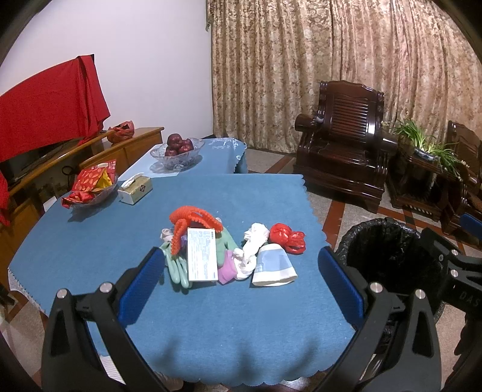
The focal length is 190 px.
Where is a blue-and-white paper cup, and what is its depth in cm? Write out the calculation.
Pixel: (272, 265)
Edges: (255, 265), (292, 265)
Span in the image = 292 − 255 = 37 px
Physical span ≈ 7.1 cm
Depth = focal length × physical span ÷ span in the image = 190 × 7.1 ÷ 37 = 36.5 cm
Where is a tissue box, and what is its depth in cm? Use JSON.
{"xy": [134, 189], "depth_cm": 58.5}
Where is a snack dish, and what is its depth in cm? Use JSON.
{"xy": [91, 188], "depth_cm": 55.2}
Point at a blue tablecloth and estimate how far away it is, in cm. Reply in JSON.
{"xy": [90, 241], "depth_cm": 43.2}
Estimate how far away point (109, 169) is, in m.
0.662
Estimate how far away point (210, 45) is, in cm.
205.1
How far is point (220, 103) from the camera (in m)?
2.512
